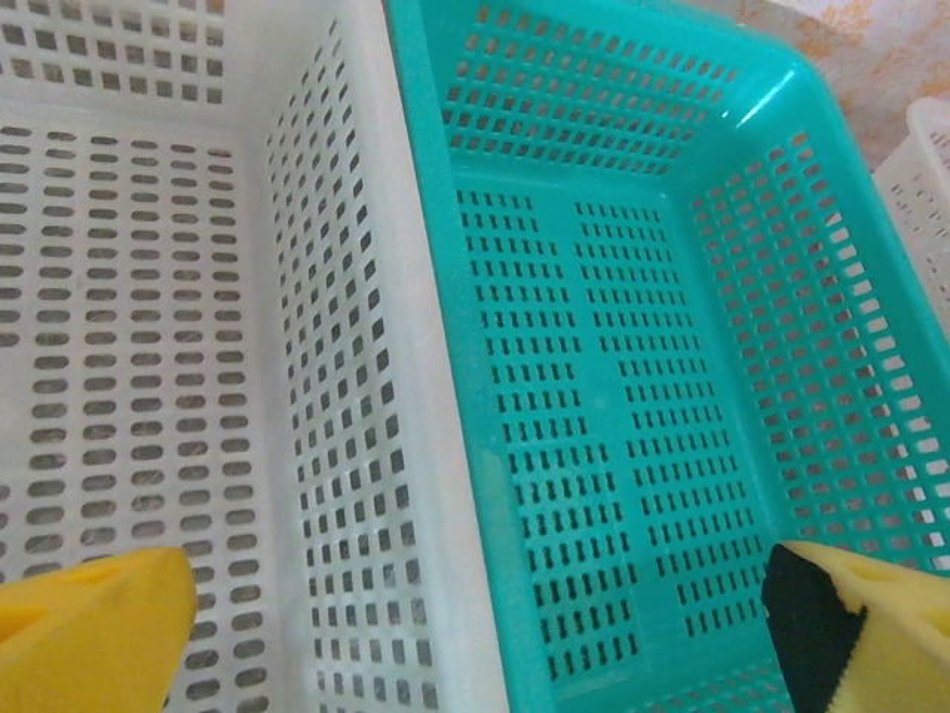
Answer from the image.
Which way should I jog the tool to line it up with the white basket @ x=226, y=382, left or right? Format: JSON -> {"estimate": "left"}
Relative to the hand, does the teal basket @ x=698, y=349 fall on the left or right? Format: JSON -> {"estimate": "right"}
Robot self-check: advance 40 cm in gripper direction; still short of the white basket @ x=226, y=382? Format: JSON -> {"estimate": false}
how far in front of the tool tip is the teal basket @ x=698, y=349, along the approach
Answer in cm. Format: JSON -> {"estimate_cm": 26.3}
